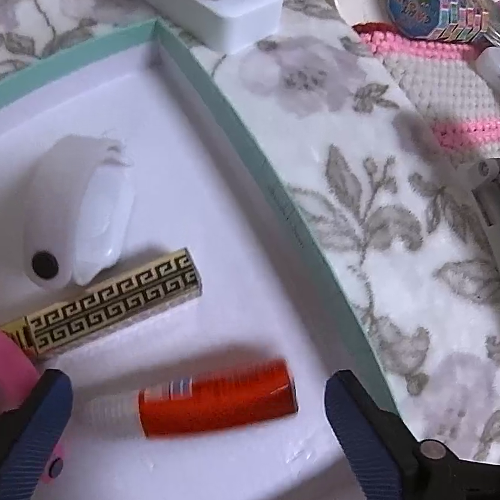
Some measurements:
true width of the orange bottle located at (x=253, y=394):
20 mm.
Euclidean the white power strip located at (x=229, y=24)–the orange bottle located at (x=253, y=394):
174 mm.
more remote of the orange bottle located at (x=253, y=394) and the white power strip located at (x=229, y=24):
The white power strip.
